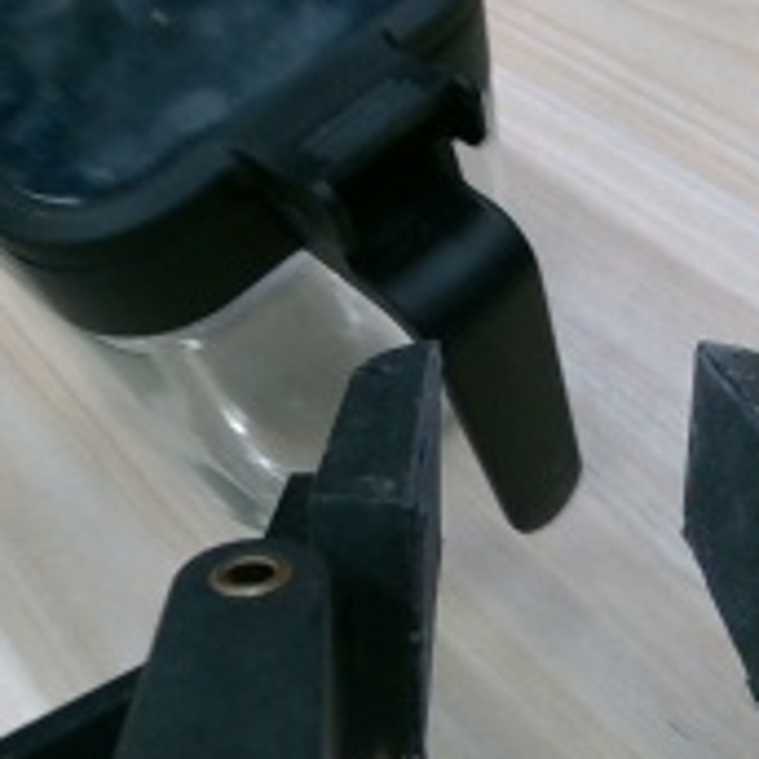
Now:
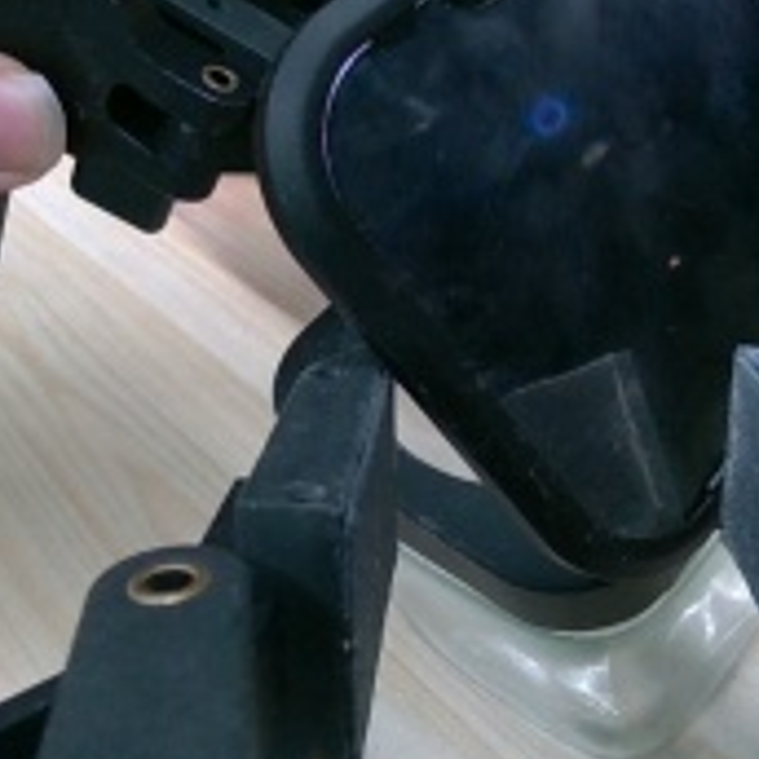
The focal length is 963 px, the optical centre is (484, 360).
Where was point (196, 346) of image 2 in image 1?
out of view
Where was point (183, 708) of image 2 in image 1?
on the gripper
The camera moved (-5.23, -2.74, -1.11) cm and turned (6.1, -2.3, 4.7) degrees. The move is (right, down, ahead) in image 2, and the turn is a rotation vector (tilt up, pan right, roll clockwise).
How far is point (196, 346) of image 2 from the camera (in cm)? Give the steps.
Same point in image 1: out of view, so can't triangulate
Estimated depth: about 29.0 cm
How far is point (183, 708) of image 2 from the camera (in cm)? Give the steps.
Same point in image 1: it moves with the camera, so can't triangulate
Estimated depth: about 5.6 cm
